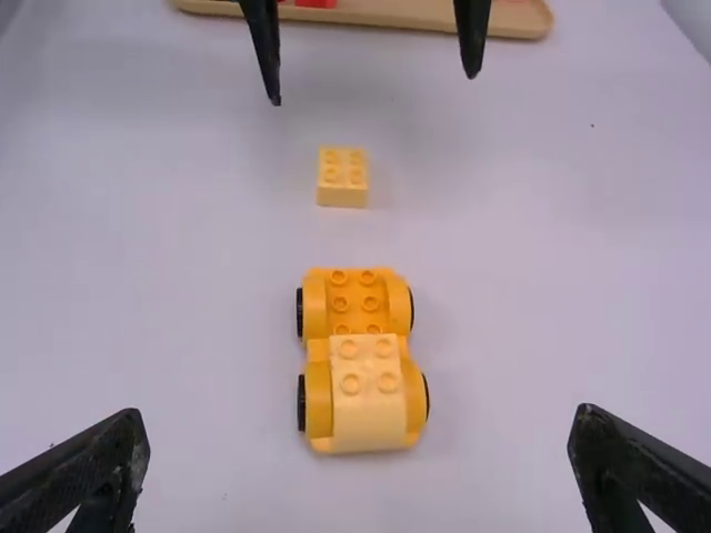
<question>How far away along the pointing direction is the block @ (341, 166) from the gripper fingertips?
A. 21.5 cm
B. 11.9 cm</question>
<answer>A</answer>
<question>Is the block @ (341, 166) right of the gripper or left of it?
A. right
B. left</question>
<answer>B</answer>
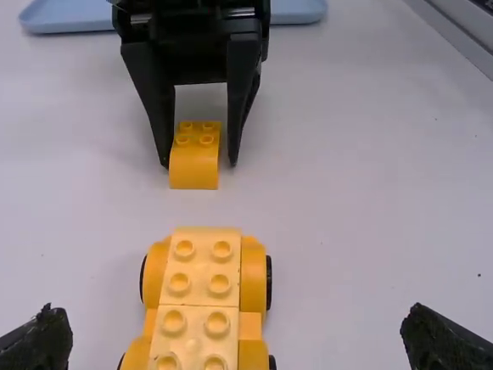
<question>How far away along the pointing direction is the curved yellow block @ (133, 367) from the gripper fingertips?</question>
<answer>1.3 cm</answer>
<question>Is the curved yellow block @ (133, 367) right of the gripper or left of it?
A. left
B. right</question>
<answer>A</answer>
